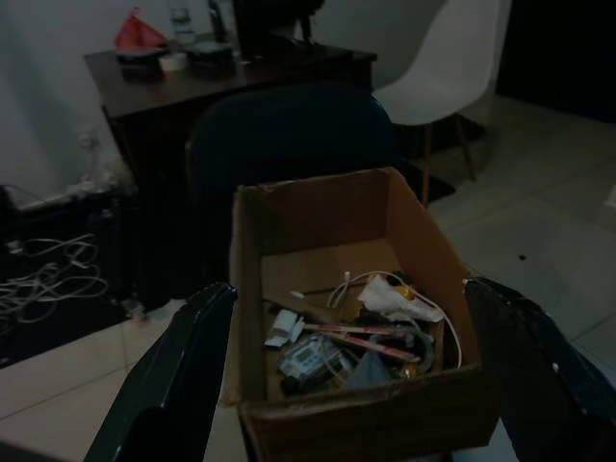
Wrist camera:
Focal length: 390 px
The distance between the lens and the spot at pixel [115, 411] is 6.5 cm.
Relative to the camera, the spot at pixel [179, 57] sits at a depth of 108.5 cm.
From the lens, the spot at pixel [238, 358] is about 40.8 cm away.
